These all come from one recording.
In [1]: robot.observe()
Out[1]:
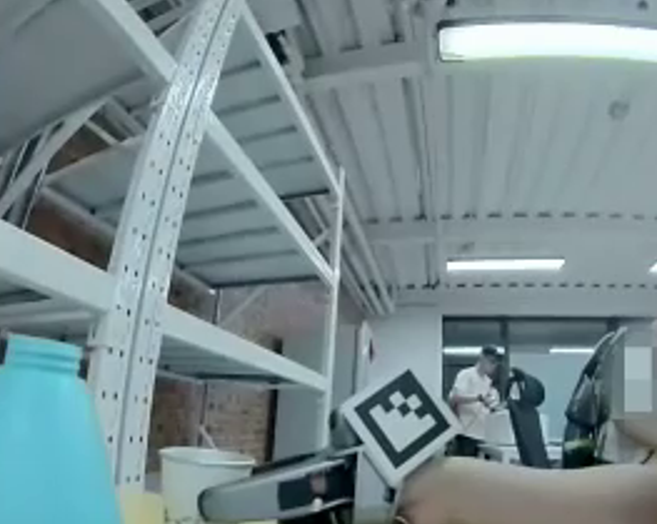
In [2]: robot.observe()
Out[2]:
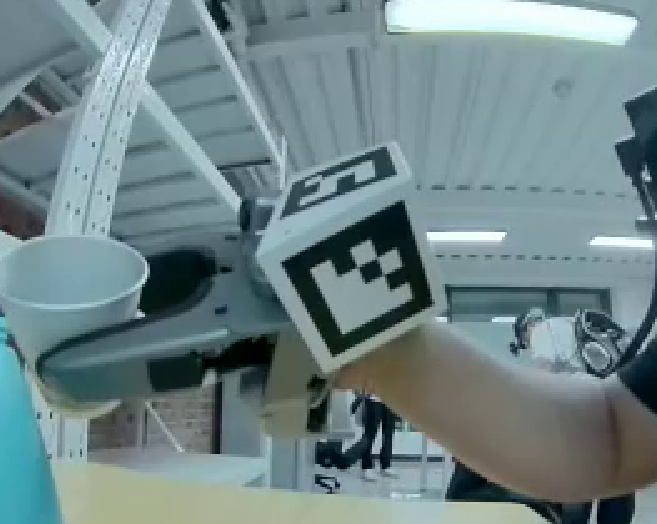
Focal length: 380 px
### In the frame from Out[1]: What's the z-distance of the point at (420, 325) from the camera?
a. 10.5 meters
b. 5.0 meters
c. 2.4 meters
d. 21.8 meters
b. 5.0 meters

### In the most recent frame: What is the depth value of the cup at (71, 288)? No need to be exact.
0.2 meters

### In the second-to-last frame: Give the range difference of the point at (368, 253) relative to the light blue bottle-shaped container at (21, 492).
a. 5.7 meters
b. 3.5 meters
b. 3.5 meters

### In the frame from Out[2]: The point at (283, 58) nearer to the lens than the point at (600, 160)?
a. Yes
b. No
a. Yes

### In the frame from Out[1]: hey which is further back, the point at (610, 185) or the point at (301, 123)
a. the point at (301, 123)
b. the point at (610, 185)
b. the point at (610, 185)

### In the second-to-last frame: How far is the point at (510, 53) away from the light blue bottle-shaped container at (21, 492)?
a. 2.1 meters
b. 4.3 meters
a. 2.1 meters

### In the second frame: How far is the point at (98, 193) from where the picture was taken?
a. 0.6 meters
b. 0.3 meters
a. 0.6 meters

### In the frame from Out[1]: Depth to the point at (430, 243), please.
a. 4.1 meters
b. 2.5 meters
a. 4.1 meters

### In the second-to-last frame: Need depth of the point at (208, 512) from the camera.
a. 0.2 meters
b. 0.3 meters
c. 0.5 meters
a. 0.2 meters

